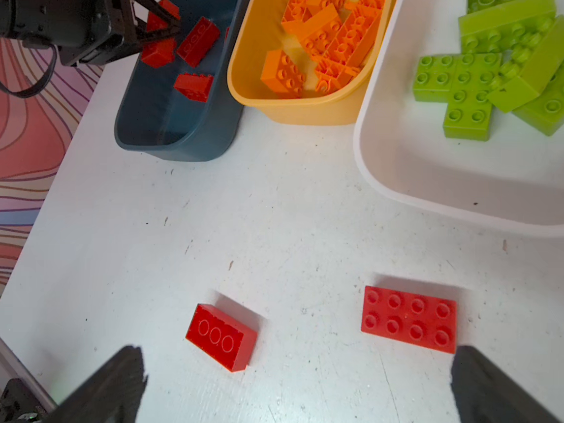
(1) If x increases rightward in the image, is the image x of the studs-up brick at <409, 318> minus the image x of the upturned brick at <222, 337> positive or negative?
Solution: positive
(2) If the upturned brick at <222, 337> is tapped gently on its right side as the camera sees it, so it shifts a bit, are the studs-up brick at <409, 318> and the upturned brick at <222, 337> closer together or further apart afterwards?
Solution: further apart
